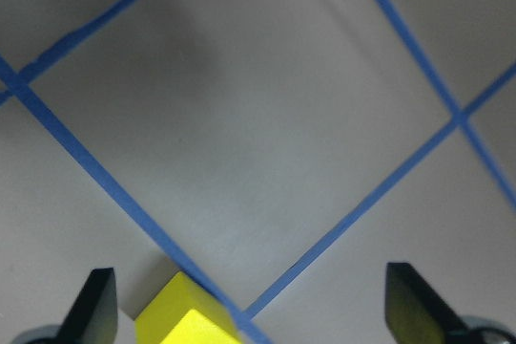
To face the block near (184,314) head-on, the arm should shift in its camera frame down.
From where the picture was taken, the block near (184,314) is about twenty-seven centimetres away.
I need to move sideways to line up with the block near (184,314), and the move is three centimetres to the left.
